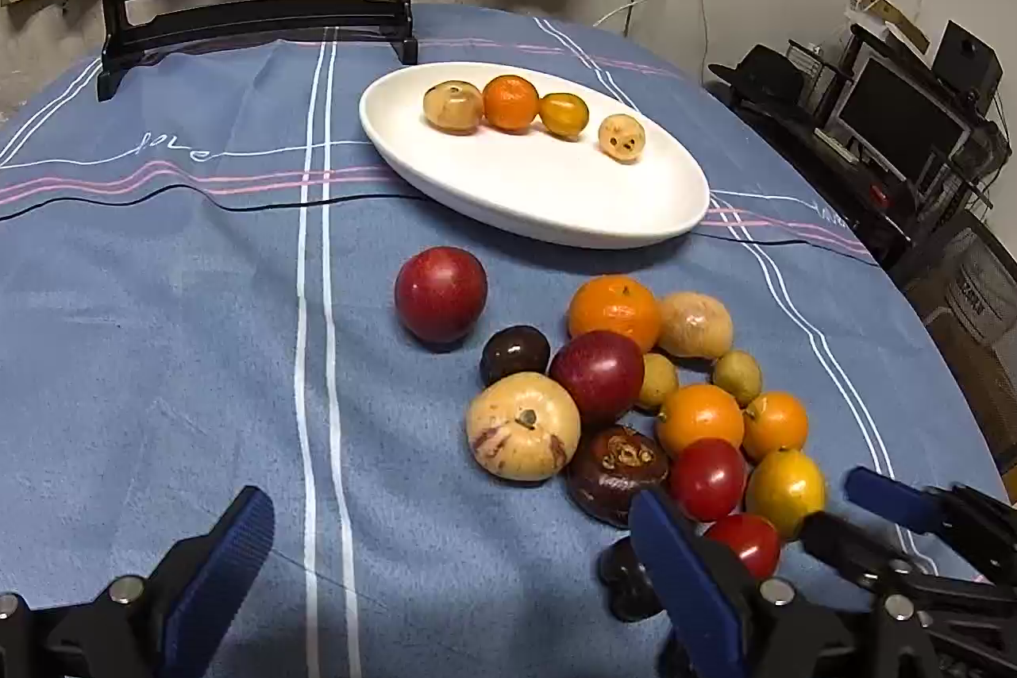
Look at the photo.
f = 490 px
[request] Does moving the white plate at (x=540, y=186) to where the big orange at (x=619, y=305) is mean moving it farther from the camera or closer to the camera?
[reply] Closer.
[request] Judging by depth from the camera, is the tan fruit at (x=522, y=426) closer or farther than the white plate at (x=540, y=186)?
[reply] Closer.
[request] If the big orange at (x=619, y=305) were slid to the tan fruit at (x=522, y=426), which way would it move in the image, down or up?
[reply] Down.
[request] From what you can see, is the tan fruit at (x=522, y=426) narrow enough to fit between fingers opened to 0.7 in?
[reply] No.
